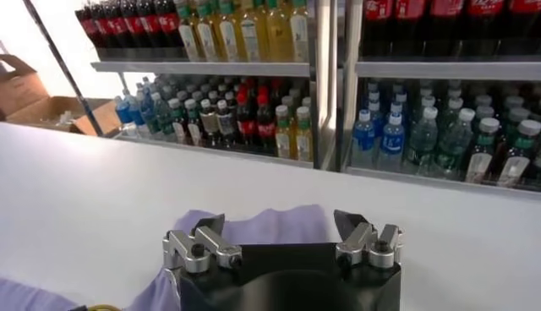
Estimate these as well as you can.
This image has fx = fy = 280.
A string stretched from the spot at pixel (x=63, y=111) to the spot at pixel (x=208, y=71) would measure 2044 mm.
From where the picture was taken, the spot at pixel (x=68, y=84) is about 2255 mm away.
Measured from the camera, the spot at pixel (x=193, y=42) is 865 mm away.
